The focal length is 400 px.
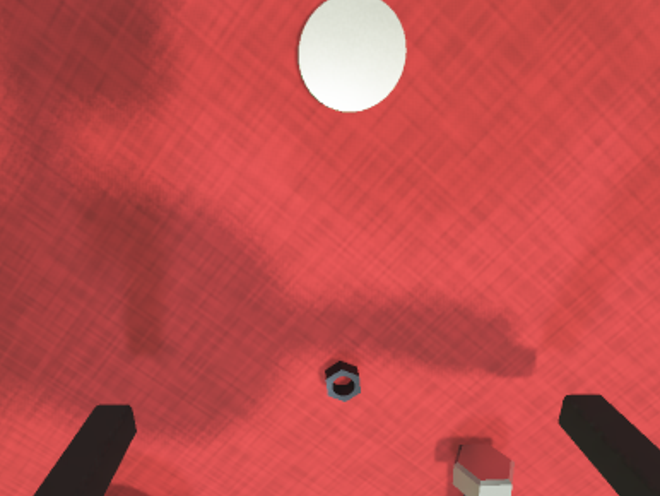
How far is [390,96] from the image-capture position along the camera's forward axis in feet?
0.326

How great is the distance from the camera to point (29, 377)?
11.4 cm

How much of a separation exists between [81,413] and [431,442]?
0.111 m

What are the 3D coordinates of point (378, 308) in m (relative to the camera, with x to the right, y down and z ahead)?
(0.014, 0.017, 0.115)

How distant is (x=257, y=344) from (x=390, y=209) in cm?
5.4

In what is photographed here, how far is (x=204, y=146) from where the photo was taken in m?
0.099

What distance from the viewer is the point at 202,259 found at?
0.353 ft

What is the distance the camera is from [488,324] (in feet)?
0.389

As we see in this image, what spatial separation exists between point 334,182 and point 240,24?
0.042 metres

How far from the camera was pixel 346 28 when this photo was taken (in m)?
0.093

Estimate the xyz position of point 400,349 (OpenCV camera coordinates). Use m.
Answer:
(0.021, 0.030, 0.119)

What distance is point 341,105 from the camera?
0.319 ft

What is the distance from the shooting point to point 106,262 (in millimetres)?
106
